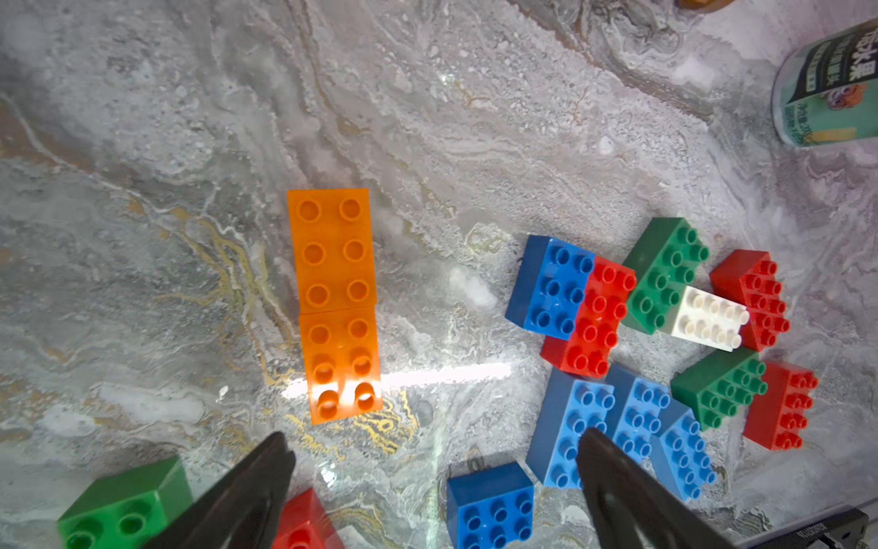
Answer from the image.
**Question:** if the fingers only open to 0.069 meters, is the blue brick at [547, 298] narrow enough for them?
**Answer:** Yes.

**Question:** Pretend the robot grabs the orange brick at [330, 218] and brings it to the blue brick at [547, 298]. Does the gripper carry it left or right in the frame?
**Answer:** Right.

**Question:** I need to know whether the orange brick at [330, 218] is narrow enough for fingers that open to 0.01 meters. Is it?
**Answer:** No.

